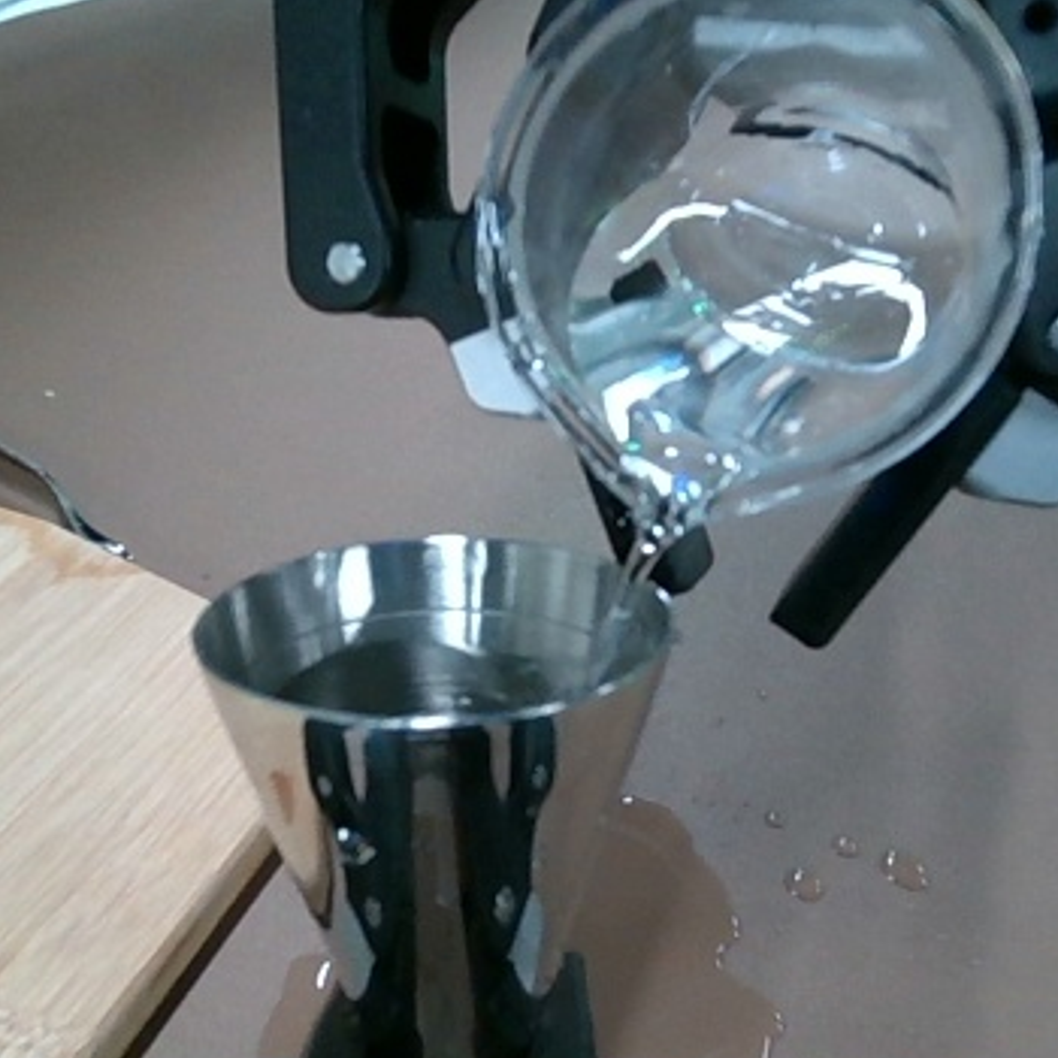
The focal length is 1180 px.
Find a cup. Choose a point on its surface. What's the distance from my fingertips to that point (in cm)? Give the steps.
Where the fingertips would meet: at (463, 1020), depth ≈ 16.4 cm
Cup: at (772, 264), depth ≈ 12.9 cm
Forward = object depth - fingertip depth = 12.9 - 16.4 = -3.5 cm
Right of the fingertips ≈ 3.6 cm
Down from the fingertips ≈ -9.7 cm
Total distance = √(forward² + right² + down²) = √((-3.5)² + 3.6² + (-9.7)²) = 10.9 cm
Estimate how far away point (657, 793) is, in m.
0.26
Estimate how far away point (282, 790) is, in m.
0.10
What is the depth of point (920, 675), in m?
0.31
